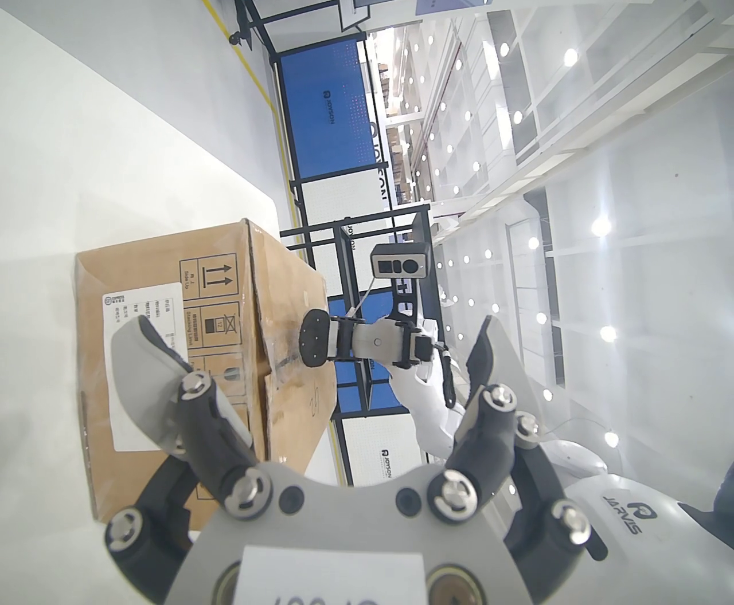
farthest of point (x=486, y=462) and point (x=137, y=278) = point (x=137, y=278)
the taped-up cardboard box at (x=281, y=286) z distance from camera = 25.5 cm
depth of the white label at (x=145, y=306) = 21.1 cm
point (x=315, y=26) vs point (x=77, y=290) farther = point (x=315, y=26)
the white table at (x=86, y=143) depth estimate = 24.0 cm
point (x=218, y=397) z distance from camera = 7.7 cm
